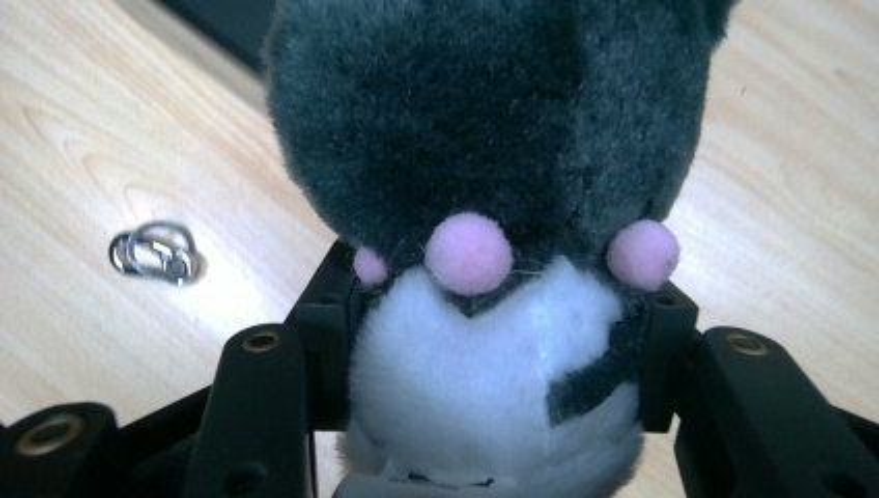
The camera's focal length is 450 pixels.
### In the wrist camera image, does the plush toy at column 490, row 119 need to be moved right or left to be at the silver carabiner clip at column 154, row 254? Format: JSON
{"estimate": "left"}

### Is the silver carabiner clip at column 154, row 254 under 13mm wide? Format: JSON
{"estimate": false}

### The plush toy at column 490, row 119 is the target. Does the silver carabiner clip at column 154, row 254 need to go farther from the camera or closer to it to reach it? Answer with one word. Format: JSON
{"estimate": "closer"}

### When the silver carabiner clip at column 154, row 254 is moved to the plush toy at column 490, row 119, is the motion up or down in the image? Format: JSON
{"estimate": "up"}

